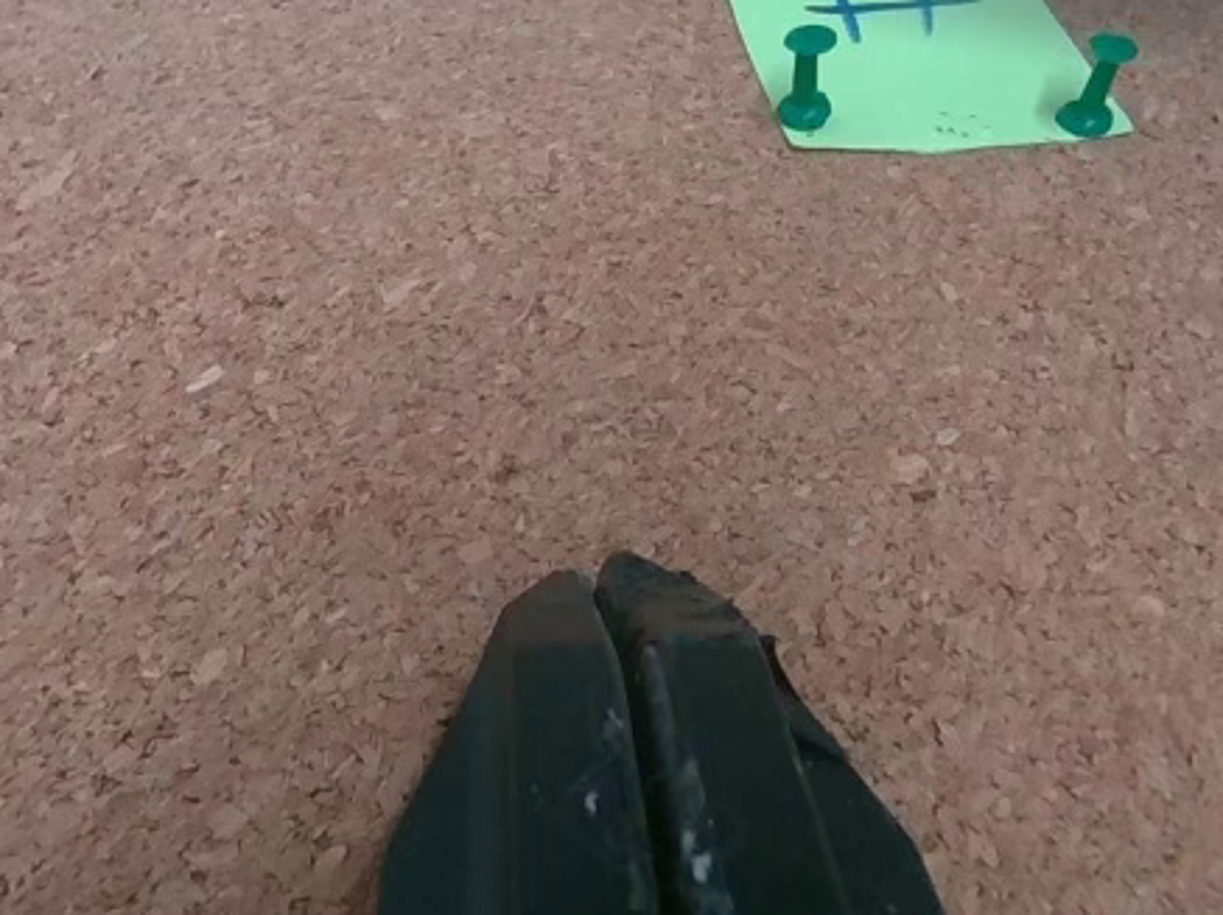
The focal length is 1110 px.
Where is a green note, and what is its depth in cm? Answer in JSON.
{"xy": [950, 60], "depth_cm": 16.8}
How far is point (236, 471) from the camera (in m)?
0.115
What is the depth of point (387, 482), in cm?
11.5
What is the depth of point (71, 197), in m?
0.139
